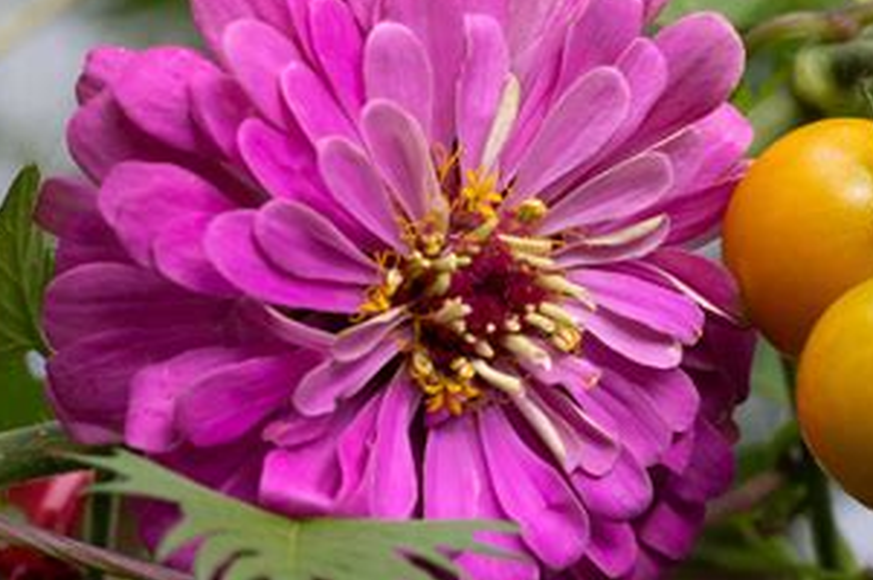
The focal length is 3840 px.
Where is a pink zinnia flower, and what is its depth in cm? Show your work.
Location: (419, 253)
Opposite edges: (100, 50), (720, 485)
Apparent size = sqrt((720 - 100)^2 + (485 - 50)^2) = 757 px
Physical size ≈ 9.5 cm
Depth = focal length * physical size / apparent size = 3840 * 9.5 / 757 = 48.2 cm
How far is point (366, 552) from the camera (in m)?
0.442
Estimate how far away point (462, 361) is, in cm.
48.8
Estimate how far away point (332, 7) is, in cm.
47.2
